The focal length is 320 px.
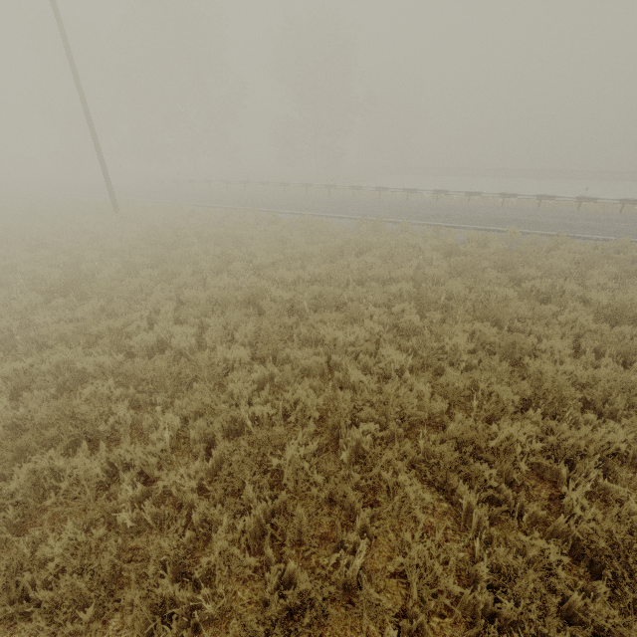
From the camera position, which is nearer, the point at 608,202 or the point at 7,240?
the point at 7,240

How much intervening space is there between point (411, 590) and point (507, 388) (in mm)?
2875

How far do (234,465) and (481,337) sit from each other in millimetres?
5055

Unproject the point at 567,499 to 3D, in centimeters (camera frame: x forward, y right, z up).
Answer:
(335, 262, -190)

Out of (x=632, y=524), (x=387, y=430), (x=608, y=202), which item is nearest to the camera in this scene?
(x=632, y=524)

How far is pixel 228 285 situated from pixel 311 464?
5.99m

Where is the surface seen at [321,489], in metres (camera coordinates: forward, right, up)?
(3.71, 0.04, -1.99)

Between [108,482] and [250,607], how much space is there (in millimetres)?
2198

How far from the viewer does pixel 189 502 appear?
11.4 feet

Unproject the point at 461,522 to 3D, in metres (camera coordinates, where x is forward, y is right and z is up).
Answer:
(3.49, 1.57, -2.23)

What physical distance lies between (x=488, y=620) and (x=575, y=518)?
128 centimetres

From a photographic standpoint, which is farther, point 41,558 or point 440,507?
point 440,507

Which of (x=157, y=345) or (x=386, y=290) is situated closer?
(x=157, y=345)

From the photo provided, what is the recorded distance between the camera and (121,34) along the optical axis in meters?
33.7

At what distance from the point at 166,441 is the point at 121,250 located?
30.6 feet

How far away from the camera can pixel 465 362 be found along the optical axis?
5684 millimetres

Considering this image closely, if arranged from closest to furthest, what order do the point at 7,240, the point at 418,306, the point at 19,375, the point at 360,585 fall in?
the point at 360,585 → the point at 19,375 → the point at 418,306 → the point at 7,240

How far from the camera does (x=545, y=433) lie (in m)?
4.41

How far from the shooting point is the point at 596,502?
11.5 feet

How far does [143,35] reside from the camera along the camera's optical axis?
34156 millimetres

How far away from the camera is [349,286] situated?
333 inches

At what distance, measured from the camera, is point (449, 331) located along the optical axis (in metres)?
6.09
